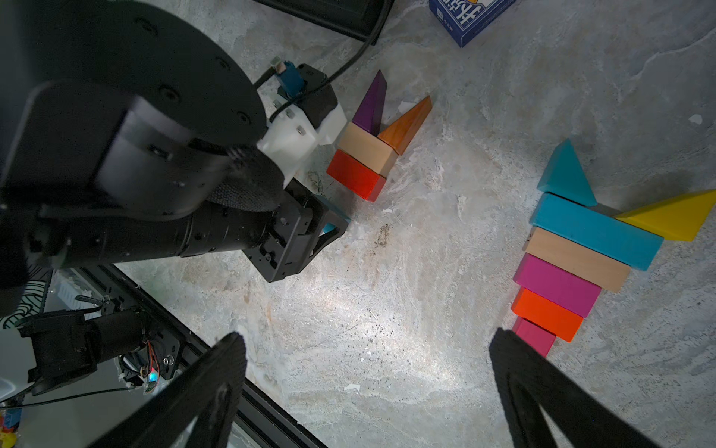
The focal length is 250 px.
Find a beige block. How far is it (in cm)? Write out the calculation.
Position in the image: (600, 269)
Endpoints: (570, 272), (582, 246)
Span in pixels = sqrt((582 - 570)**2 + (272 - 246)**2) = 29 px
Real span ~ 2.4 cm
Depth = focal length * real span / span in pixels = 250 * 2.4 / 29 = 20.7 cm
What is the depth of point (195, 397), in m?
0.070
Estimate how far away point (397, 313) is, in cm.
28.3
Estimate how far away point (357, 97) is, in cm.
31.0
